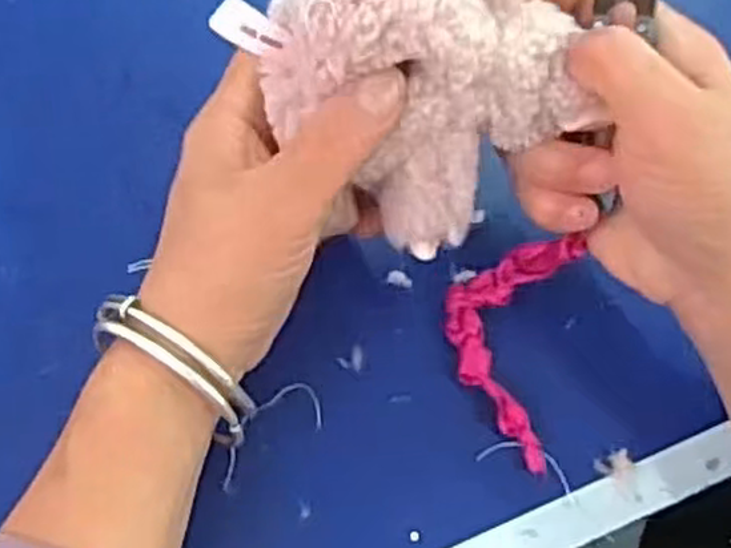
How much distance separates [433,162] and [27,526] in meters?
0.180

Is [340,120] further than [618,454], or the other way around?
[618,454]

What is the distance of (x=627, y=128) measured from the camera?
310mm

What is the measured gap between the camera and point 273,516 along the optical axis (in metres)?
0.356

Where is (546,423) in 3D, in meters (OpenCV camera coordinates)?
(0.071, 0.059, 0.378)

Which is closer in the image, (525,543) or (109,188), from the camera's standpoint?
(525,543)

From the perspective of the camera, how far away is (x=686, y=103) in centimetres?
30.1

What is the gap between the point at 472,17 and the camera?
0.288 m

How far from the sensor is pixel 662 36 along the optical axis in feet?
1.079

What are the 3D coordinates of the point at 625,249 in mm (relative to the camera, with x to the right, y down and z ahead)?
(94, -9, 347)

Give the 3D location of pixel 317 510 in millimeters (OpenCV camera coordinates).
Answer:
(-18, 90, 359)

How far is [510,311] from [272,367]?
4.02 inches

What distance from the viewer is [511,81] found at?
12.06 inches

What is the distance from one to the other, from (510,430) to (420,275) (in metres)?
0.071

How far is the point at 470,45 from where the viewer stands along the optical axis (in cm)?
29.0

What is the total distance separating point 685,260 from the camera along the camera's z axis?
1.063 feet

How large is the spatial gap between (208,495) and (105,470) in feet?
0.202

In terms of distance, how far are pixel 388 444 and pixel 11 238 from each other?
0.180 meters

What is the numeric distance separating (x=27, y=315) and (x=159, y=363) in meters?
0.089

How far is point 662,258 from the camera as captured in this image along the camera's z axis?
33.5 centimetres

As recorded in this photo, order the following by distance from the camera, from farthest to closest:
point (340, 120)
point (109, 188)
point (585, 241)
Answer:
point (109, 188), point (585, 241), point (340, 120)

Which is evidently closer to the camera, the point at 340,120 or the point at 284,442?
the point at 340,120

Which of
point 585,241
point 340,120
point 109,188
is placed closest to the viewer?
point 340,120
